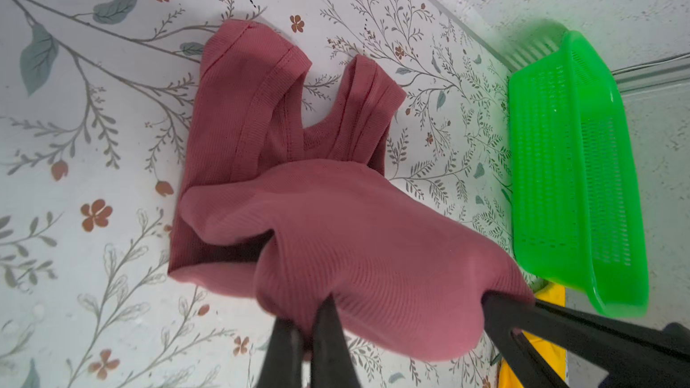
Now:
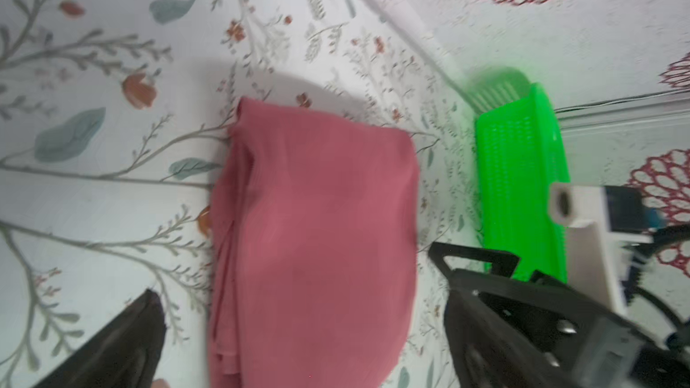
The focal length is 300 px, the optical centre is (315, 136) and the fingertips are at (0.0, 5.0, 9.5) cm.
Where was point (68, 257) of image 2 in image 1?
[110, 83]
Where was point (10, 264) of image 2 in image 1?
[77, 77]
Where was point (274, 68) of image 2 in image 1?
out of view
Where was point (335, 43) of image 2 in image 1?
out of view
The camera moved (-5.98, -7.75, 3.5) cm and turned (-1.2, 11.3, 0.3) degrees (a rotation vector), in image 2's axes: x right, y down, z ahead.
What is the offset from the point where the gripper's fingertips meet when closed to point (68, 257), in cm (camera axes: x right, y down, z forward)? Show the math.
In image 1: (110, 83)
Lens distortion: small
Without the rotation = (110, 83) rotated by (1.2, -11.3, -0.3) degrees = (7, 68)
Parallax in y = 68 - 257 = -189 px
Pixels from centre = 68 - 136 = -68 px
Depth = (focal length × move down - pixels from centre × move ahead) / parallax = (300 × (-7.75) - (-68) × 3.5) / (-189) = (-2325 - (-238)) / (-189) = -2087 / (-189) = 11.0 cm
Right of the camera ≈ -9.1 cm
Down from the camera ≈ 4.2 cm
Offset = (right, down, depth) - fingertips = (-9.1, 4.2, 11.0) - (0.0, 5.0, 9.5) = (-9.1, -0.8, 1.5) cm
Would closing now pinch that exact spot? no
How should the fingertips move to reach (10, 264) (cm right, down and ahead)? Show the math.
In image 1: (77, 77)
Lens distortion: small
Without the rotation = (77, 77) rotated by (1.2, -11.3, -0.3) degrees = (-41, 59)
Parallax in y = 59 - 264 = -205 px
Pixels from centre = 59 - 136 = -77 px
Depth = (focal length × move down - pixels from centre × move ahead) / parallax = (300 × (-7.75) - (-77) × 3.5) / (-205) = (-2325 - (-269.5)) / (-205) = -2055.5 / (-205) = 10.0 cm
Right of the camera ≈ -10.2 cm
Down from the camera ≈ 4.0 cm
Offset = (right, down, depth) - fingertips = (-10.2, 4.0, 10.0) - (0.0, 5.0, 9.5) = (-10.2, -1.0, 0.5) cm
Would closing now pinch that exact spot? no
